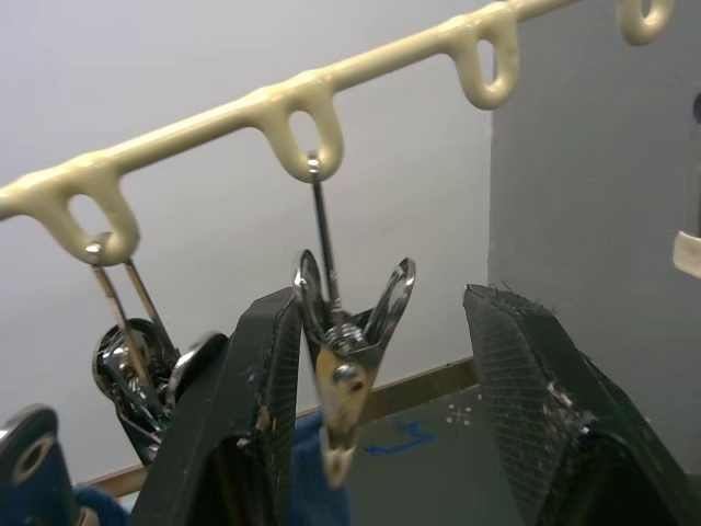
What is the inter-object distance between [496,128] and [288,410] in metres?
0.867

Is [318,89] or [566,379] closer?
[566,379]

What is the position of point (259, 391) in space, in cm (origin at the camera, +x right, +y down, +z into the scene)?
(-1.4, 2.0, 6.5)

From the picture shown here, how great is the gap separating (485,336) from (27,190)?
0.108 m

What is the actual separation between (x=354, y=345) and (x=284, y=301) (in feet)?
0.092

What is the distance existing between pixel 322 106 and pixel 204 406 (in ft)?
0.253

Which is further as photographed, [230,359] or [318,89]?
[318,89]

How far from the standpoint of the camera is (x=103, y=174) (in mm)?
100

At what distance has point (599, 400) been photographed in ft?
0.205

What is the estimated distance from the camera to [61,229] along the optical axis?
0.339ft

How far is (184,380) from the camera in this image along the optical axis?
0.073 m

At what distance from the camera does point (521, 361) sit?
0.243 feet

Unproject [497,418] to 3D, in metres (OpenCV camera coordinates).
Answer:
(0.030, 0.032, 0.086)

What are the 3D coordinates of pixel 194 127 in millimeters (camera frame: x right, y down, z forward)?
(-37, -31, 102)

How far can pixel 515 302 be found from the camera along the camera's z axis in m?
0.087

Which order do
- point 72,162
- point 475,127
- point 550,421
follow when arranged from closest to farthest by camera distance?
1. point 550,421
2. point 72,162
3. point 475,127

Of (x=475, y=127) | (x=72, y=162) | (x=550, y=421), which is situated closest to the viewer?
(x=550, y=421)

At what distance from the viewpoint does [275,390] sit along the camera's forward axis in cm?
6.9

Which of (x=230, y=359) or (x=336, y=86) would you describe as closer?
(x=230, y=359)

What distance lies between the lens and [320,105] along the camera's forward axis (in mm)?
109

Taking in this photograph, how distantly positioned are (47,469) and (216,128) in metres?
0.091

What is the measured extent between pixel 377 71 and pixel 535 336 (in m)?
0.075

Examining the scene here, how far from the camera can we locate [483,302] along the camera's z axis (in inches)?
3.74
